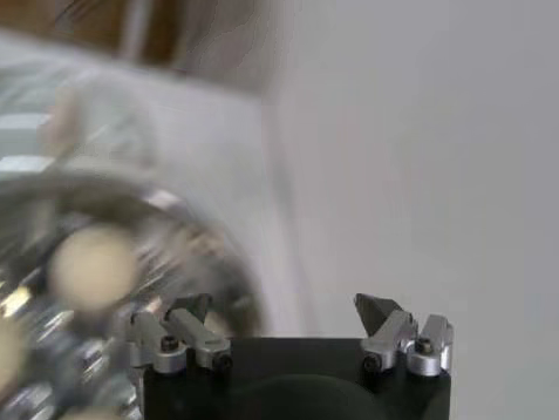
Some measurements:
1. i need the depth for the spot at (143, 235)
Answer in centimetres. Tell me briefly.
The spot at (143, 235) sits 41.2 cm from the camera.
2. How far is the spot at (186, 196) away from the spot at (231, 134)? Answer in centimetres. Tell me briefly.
The spot at (186, 196) and the spot at (231, 134) sit about 18.7 cm from each other.
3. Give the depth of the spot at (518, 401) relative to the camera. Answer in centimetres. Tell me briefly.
The spot at (518, 401) appears at a camera distance of 33.4 cm.
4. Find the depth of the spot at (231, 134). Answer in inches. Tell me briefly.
The range from the camera to the spot at (231, 134) is 30.1 in.
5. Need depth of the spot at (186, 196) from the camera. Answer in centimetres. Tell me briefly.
In camera coordinates, the spot at (186, 196) has a depth of 64.2 cm.
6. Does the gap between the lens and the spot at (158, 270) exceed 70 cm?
no
